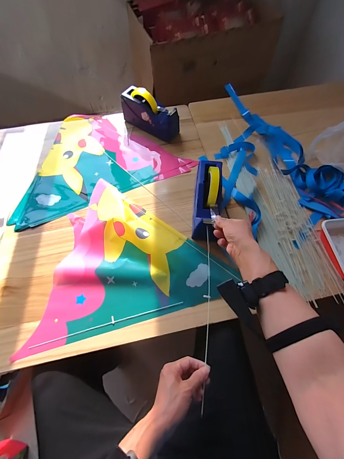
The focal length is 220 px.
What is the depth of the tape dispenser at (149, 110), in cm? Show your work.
Edge pixels: (120, 97), (179, 128)
Physical span ≈ 22.4 cm
Span in the image = √((179 - 120)² + (128 - 97)²) = 67 px
Depth = focal length × physical span / span in the image = 220 × 22.4 / 67 = 73.6 cm
